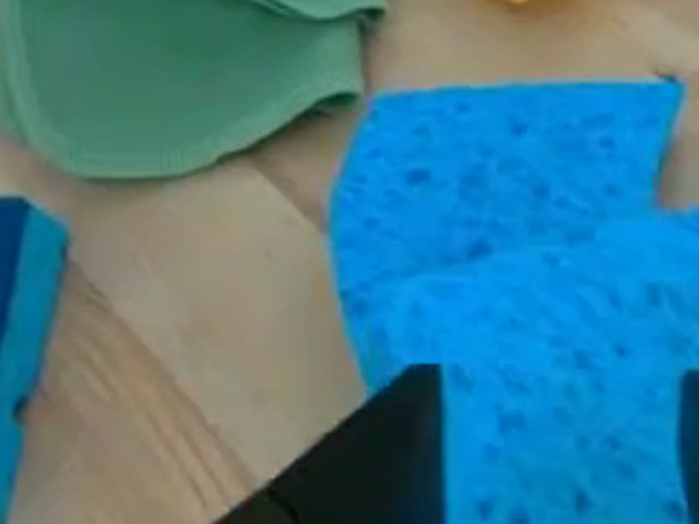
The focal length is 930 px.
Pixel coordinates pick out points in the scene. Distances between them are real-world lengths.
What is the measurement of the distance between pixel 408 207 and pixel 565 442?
0.202 ft

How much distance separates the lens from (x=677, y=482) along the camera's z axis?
13.0 centimetres

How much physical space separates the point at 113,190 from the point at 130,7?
0.05m

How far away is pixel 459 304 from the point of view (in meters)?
0.15

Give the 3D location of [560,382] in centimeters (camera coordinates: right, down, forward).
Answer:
(3.3, 1.9, 14.1)

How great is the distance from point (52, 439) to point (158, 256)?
4.4 centimetres

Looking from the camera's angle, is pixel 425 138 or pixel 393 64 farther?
pixel 393 64

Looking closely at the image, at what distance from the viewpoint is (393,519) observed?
74mm

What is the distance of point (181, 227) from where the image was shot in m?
0.22

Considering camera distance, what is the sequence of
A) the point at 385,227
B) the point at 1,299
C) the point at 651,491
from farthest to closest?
1. the point at 1,299
2. the point at 385,227
3. the point at 651,491

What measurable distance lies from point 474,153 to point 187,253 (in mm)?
71

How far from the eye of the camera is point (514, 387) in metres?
0.14

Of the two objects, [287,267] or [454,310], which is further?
[287,267]

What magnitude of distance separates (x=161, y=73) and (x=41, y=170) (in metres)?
0.04

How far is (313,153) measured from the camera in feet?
0.71

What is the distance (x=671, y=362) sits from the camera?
138 mm

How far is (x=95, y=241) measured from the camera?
223mm

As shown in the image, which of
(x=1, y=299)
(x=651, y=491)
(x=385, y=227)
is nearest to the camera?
(x=651, y=491)

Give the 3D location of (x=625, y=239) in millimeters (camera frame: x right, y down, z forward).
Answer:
(46, -4, 148)

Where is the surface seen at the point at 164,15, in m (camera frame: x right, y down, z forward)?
(-0.045, -0.061, 0.239)

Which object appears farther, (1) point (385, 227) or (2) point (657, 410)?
(1) point (385, 227)

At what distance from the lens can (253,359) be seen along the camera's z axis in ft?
0.65

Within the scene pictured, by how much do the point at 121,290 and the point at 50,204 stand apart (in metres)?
0.03
